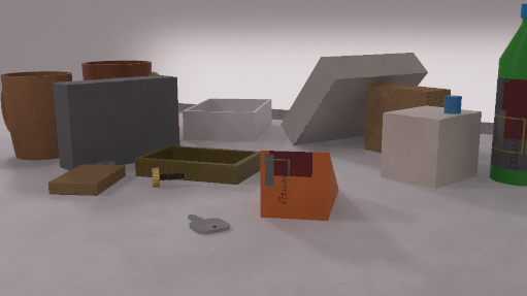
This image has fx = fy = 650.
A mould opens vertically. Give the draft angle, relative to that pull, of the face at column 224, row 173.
0 degrees
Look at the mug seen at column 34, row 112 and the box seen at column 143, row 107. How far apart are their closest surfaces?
4.2cm
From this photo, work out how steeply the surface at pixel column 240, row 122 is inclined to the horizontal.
90 degrees
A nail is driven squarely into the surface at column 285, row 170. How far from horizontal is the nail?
0 degrees
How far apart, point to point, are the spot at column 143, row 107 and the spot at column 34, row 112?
12.7cm
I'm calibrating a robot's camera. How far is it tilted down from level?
11 degrees
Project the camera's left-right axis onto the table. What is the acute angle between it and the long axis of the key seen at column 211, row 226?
58 degrees
